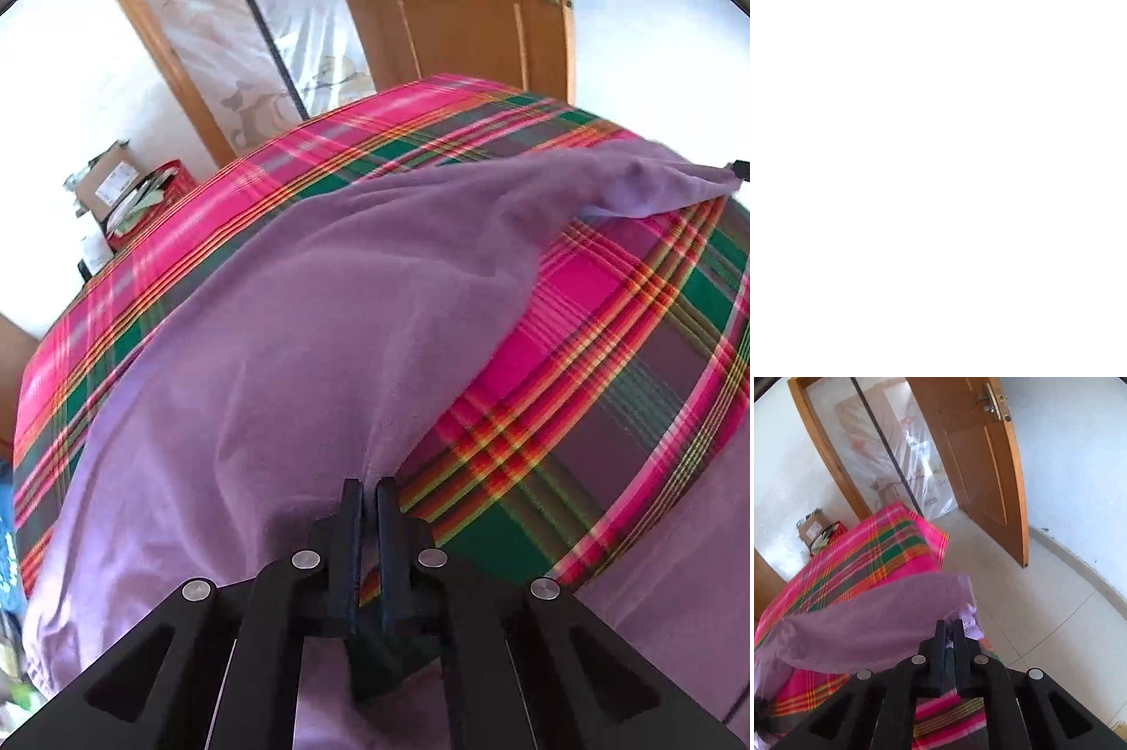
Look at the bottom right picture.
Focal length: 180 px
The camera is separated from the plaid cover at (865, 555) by 28.9cm.
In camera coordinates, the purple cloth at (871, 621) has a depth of 16.1cm.
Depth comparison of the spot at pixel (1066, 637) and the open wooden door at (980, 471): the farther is the open wooden door at (980, 471).
